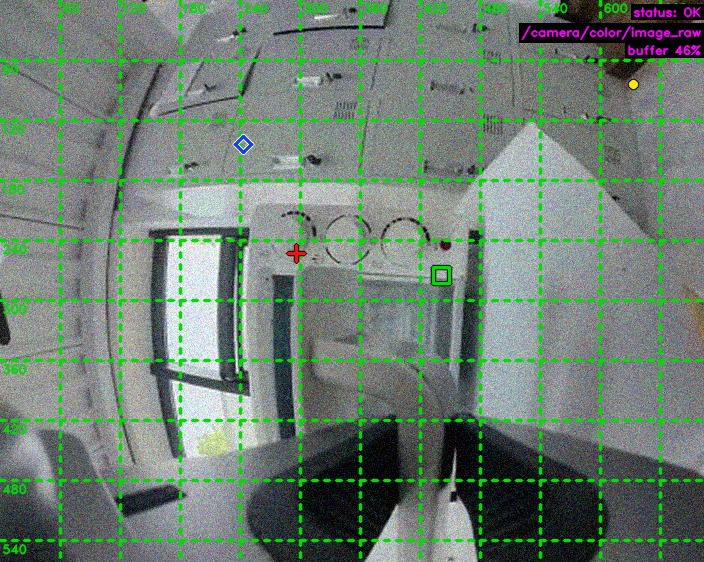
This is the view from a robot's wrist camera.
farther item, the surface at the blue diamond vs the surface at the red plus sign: the surface at the blue diamond
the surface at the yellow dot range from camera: 46 cm
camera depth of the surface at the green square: 27 cm
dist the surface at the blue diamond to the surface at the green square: 81 cm
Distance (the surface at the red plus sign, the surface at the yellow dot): 131 cm
